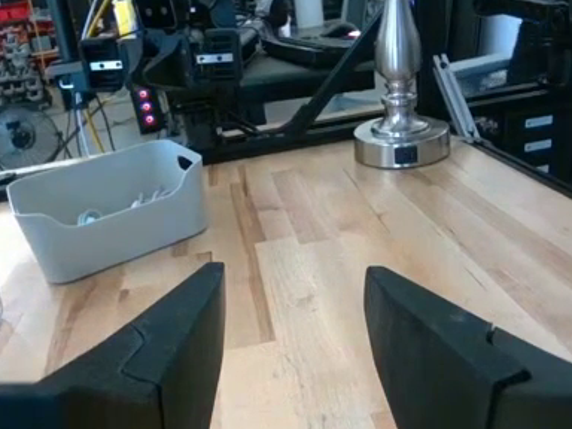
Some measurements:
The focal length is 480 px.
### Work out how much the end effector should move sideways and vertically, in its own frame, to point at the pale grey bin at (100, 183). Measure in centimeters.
left: 16 cm and down: 9 cm

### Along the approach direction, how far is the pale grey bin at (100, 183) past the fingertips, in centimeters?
about 35 cm

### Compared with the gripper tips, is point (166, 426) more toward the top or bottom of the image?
bottom

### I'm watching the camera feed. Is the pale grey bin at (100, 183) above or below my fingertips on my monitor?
above

